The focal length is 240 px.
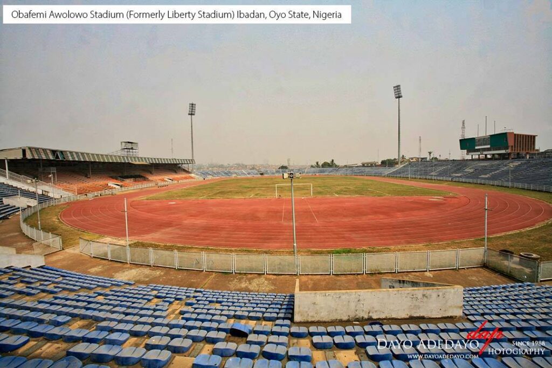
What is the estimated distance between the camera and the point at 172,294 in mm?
10305

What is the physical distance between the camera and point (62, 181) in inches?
2055

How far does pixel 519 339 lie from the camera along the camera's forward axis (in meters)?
6.41

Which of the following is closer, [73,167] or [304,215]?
[304,215]

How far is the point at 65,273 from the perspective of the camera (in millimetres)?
12703

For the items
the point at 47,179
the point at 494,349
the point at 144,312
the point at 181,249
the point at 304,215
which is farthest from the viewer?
the point at 47,179

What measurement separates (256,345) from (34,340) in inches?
244

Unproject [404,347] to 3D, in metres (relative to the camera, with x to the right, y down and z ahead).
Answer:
(3.24, 4.12, 6.04)

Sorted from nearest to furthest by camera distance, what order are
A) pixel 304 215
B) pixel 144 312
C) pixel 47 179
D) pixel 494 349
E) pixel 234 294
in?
1. pixel 494 349
2. pixel 144 312
3. pixel 234 294
4. pixel 304 215
5. pixel 47 179

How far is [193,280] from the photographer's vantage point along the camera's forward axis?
13.5 m

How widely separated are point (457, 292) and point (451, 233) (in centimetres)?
1612

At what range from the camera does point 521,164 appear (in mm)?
59719

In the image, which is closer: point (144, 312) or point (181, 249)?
point (144, 312)

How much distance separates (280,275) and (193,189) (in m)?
52.8

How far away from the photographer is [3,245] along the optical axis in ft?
63.3

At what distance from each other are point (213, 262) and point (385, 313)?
31.2 ft

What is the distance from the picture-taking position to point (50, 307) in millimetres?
8312

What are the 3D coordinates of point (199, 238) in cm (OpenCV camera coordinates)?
(-684, 488, 2152)

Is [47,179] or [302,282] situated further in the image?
[47,179]

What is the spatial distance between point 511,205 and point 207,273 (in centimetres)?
4055

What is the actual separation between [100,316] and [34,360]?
2.74 metres

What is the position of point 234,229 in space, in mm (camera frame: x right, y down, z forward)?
(-4221, 4576, 24250)

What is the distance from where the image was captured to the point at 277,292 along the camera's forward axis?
39.8 feet
